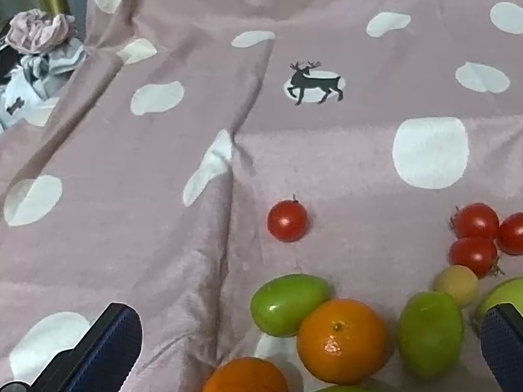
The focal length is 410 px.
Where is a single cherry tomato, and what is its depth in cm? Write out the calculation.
Pixel: (288, 221)
Opposite edges: (266, 220), (310, 220)
Span in pixels = 310 - 266 = 44 px
Physical span ≈ 3.1 cm
Depth = focal length * physical span / span in pixels = 410 * 3.1 / 44 = 28.9 cm
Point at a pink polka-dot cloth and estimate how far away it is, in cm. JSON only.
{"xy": [383, 14], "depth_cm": 56.9}
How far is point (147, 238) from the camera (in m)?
0.294
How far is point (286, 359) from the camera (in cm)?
21.5
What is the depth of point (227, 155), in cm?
31.7
